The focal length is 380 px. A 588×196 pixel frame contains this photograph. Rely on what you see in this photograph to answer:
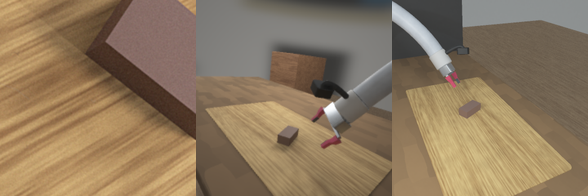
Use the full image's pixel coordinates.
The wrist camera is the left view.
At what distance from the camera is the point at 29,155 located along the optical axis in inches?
6.79

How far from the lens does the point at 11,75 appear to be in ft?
0.567

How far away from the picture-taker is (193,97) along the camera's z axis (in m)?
0.176

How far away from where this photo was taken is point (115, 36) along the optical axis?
164 mm

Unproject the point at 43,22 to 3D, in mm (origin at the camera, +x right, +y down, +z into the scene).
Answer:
(-26, -36, 181)

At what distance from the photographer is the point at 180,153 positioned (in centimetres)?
20.2

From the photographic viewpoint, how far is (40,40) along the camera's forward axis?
0.588 feet

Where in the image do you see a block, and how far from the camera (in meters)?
[176,63], 0.174 meters

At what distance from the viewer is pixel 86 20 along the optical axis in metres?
0.189

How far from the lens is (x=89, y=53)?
0.601 ft
